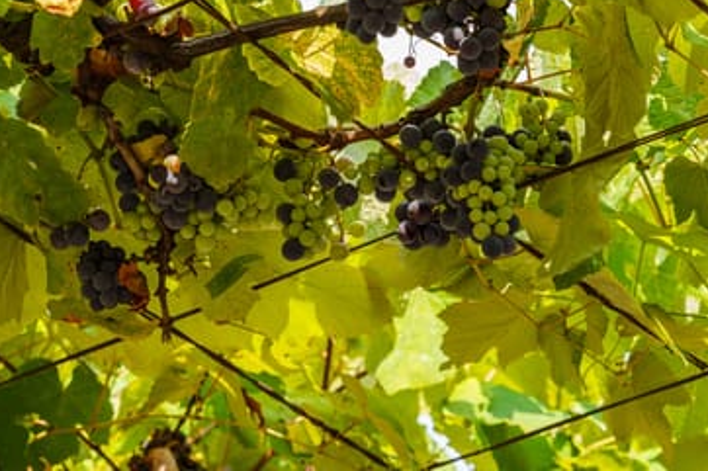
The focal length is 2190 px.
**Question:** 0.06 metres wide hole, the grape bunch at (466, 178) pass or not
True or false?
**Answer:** false

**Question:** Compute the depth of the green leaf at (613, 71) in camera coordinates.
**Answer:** 1.85 metres

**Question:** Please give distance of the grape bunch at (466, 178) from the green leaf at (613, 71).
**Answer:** 0.16 metres

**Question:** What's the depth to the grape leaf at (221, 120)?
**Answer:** 1.81 metres

